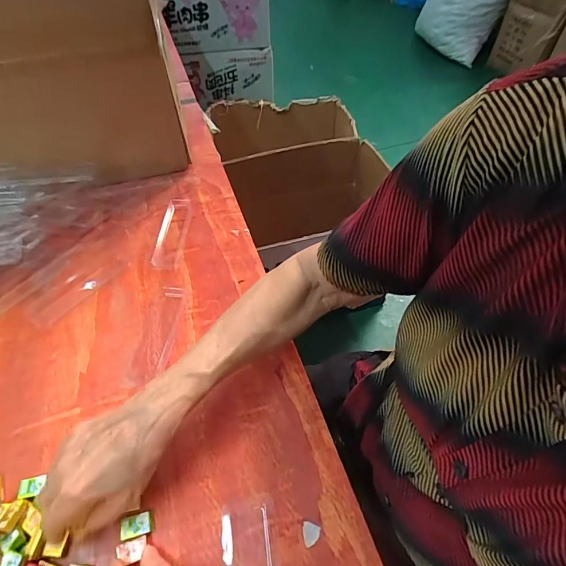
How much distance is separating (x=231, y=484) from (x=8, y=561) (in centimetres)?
18.1

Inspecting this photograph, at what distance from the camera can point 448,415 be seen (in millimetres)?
290

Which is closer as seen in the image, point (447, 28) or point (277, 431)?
point (277, 431)

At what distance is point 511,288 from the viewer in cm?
23.2

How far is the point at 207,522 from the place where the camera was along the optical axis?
1.119ft

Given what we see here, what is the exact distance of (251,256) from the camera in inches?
20.97

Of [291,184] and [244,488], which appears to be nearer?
[244,488]

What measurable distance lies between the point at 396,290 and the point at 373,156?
3.277ft

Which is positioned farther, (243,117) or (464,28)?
(464,28)

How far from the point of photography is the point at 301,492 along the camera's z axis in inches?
14.06

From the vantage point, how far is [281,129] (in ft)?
5.42

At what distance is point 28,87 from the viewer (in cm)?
46.5

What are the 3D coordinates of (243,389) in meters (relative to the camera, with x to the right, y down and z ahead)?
(-0.042, 0.114, 0.413)

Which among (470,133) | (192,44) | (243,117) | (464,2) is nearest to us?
(470,133)

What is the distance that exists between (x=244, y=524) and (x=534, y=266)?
12.25 inches

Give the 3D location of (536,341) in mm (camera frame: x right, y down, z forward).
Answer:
(146, 34, 223)

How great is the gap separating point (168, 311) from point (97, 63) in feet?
1.03

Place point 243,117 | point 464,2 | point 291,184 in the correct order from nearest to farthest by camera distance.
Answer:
1. point 291,184
2. point 243,117
3. point 464,2

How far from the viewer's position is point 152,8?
1.694 feet

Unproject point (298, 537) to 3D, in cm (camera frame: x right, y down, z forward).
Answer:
(1.3, 22.1, 33.7)

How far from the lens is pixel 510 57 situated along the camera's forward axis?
217.7cm

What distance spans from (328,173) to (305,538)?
1.05 meters

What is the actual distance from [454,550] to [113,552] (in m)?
0.29
